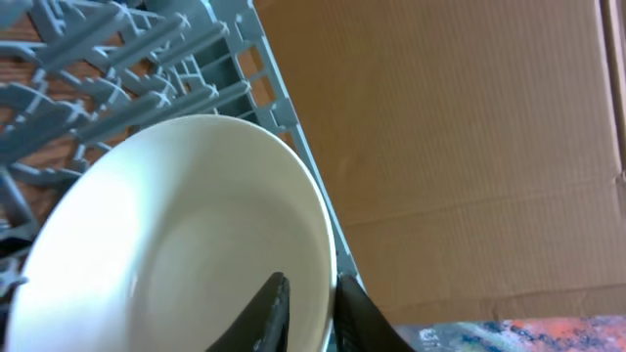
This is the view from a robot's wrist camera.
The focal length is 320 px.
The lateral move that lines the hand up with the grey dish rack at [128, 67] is 15 centimeters to the left.
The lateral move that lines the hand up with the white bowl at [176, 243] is 6 centimeters to the left.
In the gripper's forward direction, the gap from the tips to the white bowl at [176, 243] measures 5 centimeters.
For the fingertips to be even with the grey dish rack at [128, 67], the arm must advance 19 centimeters.
